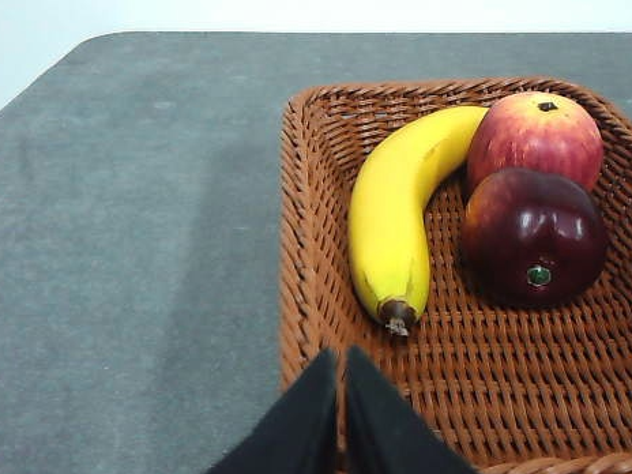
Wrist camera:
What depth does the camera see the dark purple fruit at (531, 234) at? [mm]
Approximately 267 mm.

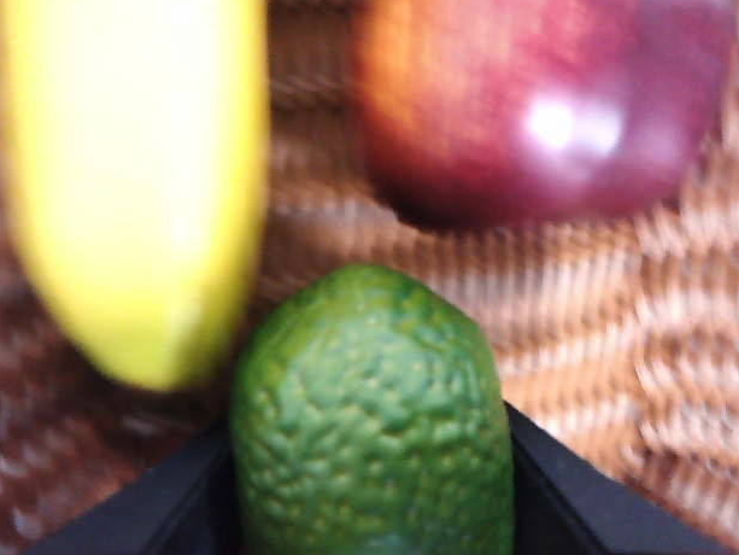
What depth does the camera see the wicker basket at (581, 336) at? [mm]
Approximately 149 mm.

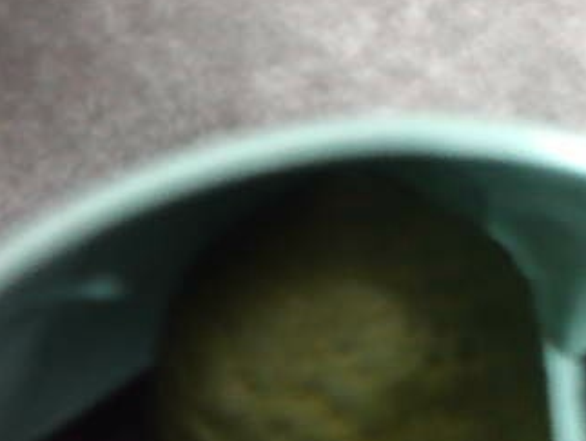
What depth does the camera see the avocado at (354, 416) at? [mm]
Approximately 85 mm.

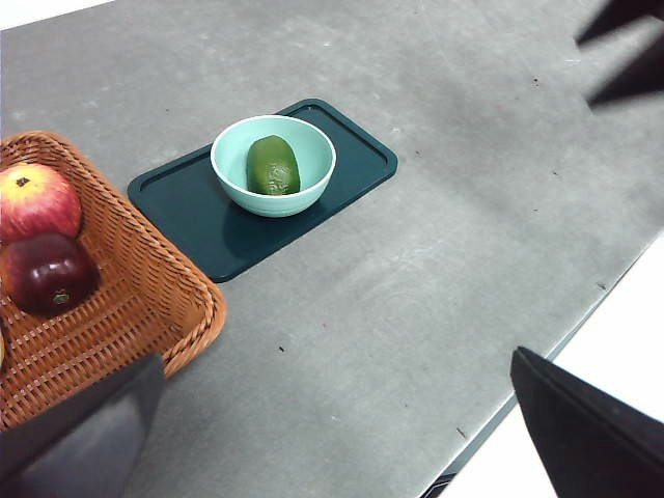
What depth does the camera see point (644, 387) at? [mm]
Approximately 404 mm.

